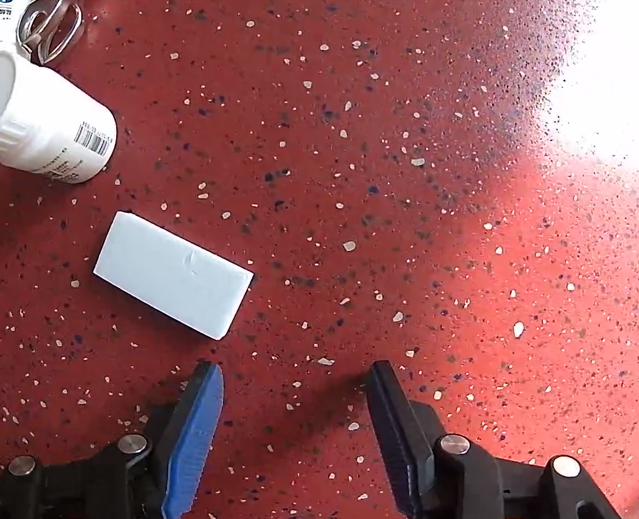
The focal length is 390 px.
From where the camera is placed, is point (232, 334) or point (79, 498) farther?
point (232, 334)

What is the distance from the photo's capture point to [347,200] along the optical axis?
12.7 centimetres

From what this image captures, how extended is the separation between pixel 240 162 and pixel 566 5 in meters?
0.174

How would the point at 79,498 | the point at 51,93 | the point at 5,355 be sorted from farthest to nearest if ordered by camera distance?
the point at 5,355 → the point at 51,93 → the point at 79,498

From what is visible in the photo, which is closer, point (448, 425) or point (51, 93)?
point (51, 93)

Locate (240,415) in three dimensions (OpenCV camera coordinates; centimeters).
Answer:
(-2.8, 5.5, 12.7)

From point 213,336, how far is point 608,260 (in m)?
0.161

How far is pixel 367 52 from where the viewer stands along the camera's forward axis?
12.6 cm

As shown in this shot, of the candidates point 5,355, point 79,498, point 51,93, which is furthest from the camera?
point 5,355

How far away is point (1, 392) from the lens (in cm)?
12.2

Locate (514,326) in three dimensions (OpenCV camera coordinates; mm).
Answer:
(73, 25, 130)

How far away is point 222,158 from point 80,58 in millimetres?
82

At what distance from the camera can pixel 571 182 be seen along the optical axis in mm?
130

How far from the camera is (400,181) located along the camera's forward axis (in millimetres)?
127

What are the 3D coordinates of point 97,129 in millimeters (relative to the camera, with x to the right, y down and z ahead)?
(-72, -44, 107)

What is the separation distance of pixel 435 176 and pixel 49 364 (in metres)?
0.165

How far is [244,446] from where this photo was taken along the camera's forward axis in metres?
0.127

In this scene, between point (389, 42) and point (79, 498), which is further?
point (389, 42)

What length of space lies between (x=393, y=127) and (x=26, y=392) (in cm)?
18.2

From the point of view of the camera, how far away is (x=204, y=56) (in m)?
0.124

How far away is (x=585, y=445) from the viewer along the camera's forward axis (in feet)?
0.437

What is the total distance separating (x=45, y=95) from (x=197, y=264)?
2.80 inches

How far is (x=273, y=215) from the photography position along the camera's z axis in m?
0.126
